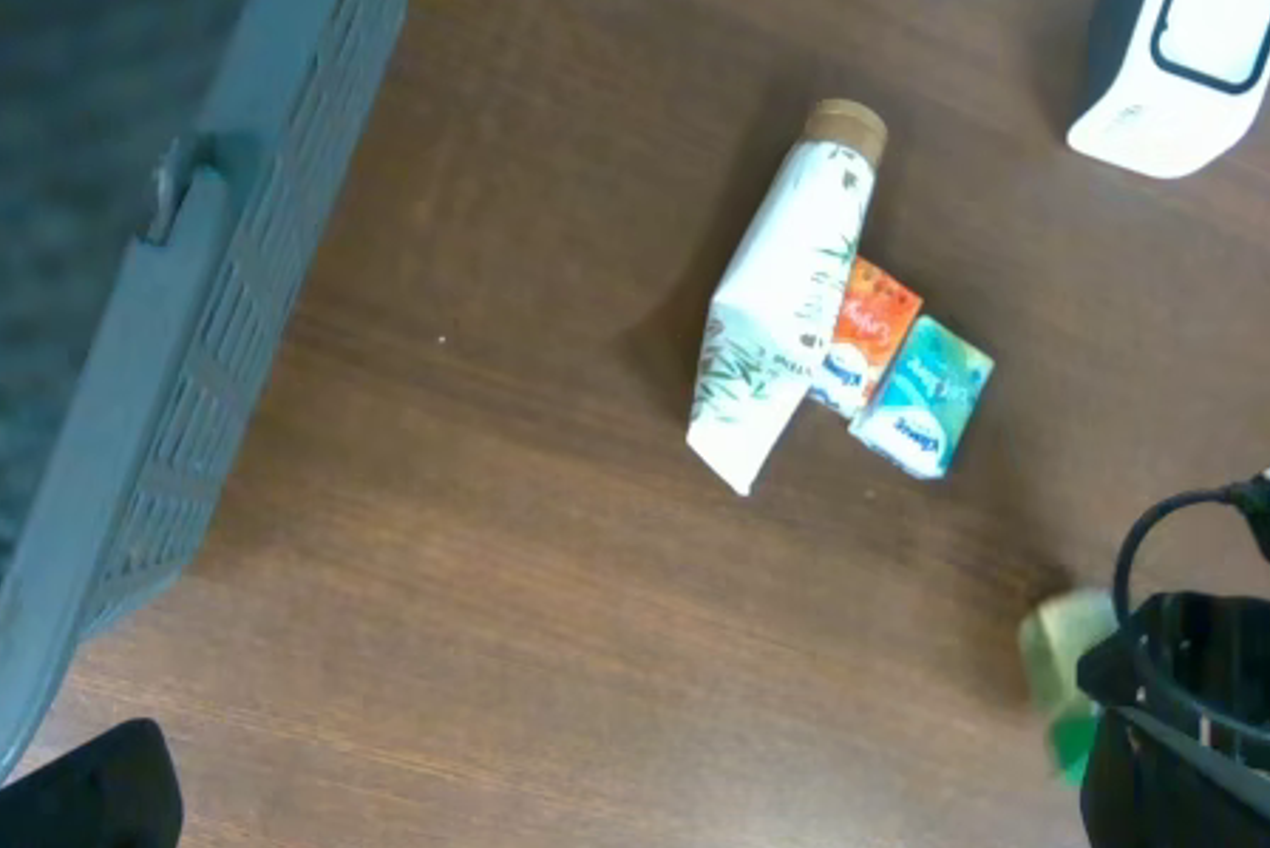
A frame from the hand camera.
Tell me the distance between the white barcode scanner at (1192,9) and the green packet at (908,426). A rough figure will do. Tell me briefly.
29 cm

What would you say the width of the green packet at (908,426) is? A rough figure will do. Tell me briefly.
Around 5 cm, I'd say.

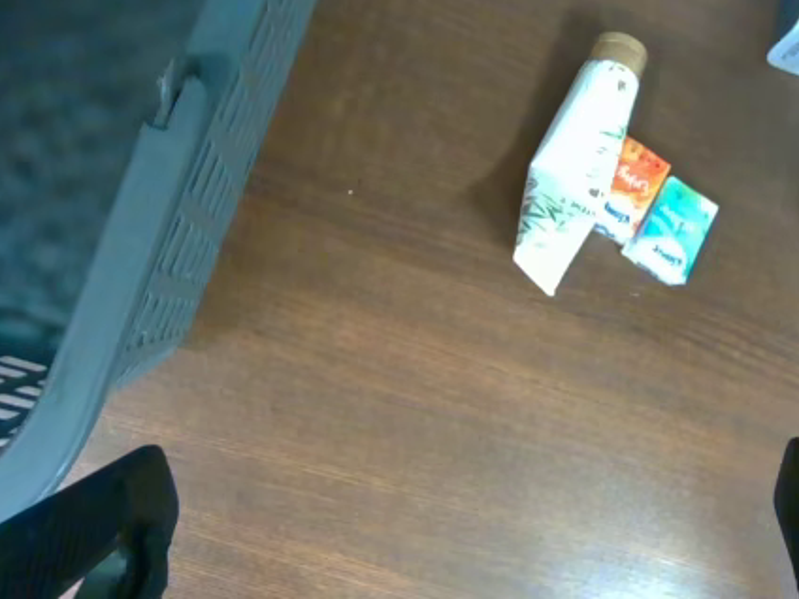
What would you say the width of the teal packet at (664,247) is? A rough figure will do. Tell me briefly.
Around 5 cm, I'd say.

